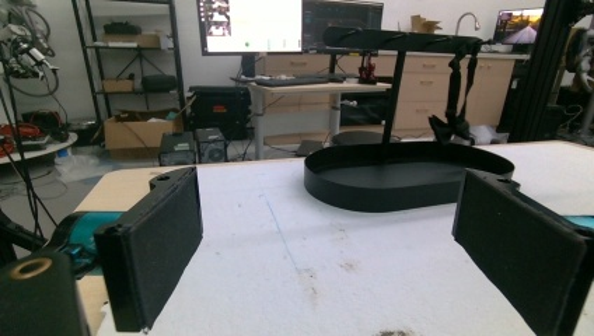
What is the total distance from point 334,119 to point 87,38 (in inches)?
95.04

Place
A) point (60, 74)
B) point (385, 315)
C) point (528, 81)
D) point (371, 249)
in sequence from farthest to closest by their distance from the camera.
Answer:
1. point (60, 74)
2. point (528, 81)
3. point (371, 249)
4. point (385, 315)

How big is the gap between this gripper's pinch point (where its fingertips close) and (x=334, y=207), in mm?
246

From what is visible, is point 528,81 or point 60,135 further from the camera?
point 60,135

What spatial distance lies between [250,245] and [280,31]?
175.3 cm

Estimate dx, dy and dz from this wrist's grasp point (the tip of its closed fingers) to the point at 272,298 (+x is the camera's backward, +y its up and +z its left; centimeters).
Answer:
(-10.9, -8.8, 2.8)

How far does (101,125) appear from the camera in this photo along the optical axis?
2714mm

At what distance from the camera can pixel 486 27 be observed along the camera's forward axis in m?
3.309

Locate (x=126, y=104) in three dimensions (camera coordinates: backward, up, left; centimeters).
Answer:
(-294.6, 62.3, 166.1)

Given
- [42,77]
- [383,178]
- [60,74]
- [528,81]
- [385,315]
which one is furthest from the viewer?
[60,74]

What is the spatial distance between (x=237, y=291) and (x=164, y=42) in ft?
10.202

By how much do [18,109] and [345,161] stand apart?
3.421 m

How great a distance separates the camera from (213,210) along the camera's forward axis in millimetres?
345

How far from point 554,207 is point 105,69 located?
3.514 meters

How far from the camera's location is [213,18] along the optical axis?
158.2 cm

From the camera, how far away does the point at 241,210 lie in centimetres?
34.6

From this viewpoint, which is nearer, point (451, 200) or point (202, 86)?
point (451, 200)

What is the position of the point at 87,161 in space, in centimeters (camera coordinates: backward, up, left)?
(-238.7, 5.1, 165.8)

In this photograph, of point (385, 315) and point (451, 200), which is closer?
point (385, 315)

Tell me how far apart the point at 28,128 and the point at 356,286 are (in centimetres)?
285.0

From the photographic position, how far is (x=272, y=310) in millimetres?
213

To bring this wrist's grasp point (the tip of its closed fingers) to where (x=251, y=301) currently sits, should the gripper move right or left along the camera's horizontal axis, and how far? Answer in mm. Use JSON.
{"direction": "left", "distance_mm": 43}

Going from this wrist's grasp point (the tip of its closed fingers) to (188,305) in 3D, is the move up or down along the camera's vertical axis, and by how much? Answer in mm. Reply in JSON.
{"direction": "down", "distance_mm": 90}

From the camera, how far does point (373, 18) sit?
1981 mm

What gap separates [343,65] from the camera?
2.796m

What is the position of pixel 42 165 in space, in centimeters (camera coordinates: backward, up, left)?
(-228.8, 1.7, 193.2)

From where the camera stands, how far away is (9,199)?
5.846 ft
